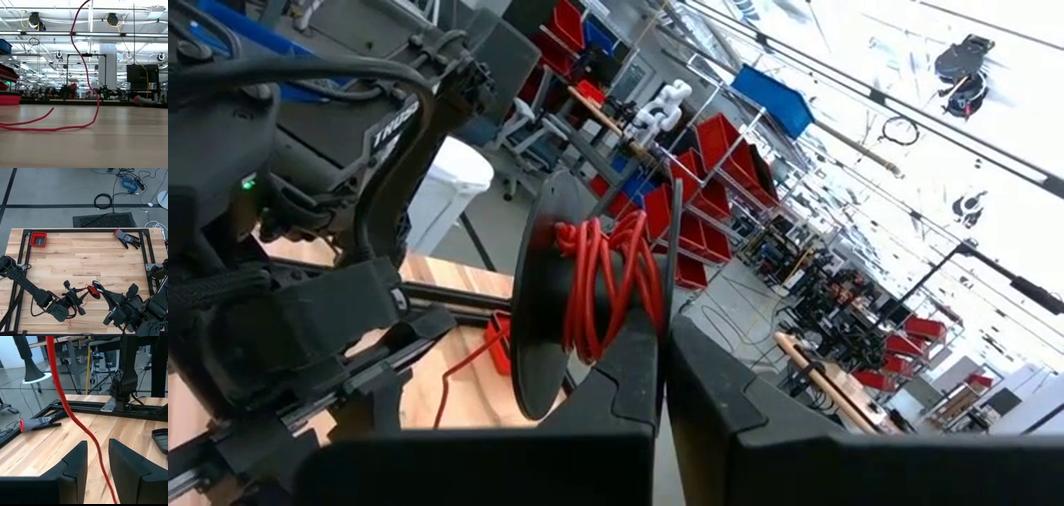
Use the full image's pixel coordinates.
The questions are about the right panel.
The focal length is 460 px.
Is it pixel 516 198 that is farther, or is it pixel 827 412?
pixel 516 198

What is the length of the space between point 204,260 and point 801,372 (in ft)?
8.250

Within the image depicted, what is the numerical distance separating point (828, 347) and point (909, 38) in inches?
108.72

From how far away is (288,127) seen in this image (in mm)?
262

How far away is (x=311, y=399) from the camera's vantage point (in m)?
0.215

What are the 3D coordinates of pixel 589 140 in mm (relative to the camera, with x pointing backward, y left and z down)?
(-3983, 261, -1011)

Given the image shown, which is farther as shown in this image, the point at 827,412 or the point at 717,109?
the point at 717,109

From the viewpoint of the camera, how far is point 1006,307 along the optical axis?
155.25 inches

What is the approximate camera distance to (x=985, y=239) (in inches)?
158.99

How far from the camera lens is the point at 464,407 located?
2.138 feet

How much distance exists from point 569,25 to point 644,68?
112.0cm

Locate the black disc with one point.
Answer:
[540, 317]

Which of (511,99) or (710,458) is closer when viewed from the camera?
(710,458)

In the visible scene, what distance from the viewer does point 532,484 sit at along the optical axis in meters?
0.034

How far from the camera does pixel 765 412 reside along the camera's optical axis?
6.1cm

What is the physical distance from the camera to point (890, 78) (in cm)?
383.5

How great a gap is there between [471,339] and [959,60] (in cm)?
428.0

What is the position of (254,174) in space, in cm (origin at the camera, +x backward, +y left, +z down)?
(-18.5, 15.0, -3.4)
